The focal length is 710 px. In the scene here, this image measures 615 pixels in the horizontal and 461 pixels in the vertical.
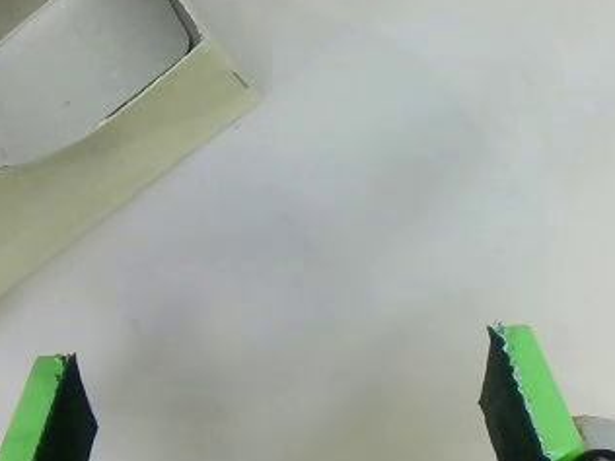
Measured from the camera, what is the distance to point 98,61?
251 mm

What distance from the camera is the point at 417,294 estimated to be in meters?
0.239

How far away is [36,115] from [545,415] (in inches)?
8.48

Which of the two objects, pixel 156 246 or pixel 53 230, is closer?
pixel 53 230

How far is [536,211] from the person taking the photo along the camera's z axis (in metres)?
0.235

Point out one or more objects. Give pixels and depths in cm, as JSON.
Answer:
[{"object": "brown folded-cardboard carrier", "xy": [0, 67], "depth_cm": 25.5}]

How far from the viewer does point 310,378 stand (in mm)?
242

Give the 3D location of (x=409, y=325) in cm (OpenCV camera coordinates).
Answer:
(3.5, 3.3, 23.9)

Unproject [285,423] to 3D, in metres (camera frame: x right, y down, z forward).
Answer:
(-0.007, 0.068, 0.243)

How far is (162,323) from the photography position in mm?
248

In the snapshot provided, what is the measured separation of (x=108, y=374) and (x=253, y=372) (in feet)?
0.180

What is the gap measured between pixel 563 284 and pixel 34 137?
201mm

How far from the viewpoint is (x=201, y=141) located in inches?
9.56

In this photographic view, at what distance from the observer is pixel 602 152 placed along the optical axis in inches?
9.15

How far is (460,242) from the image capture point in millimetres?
238

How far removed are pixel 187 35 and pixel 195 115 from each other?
0.164 feet
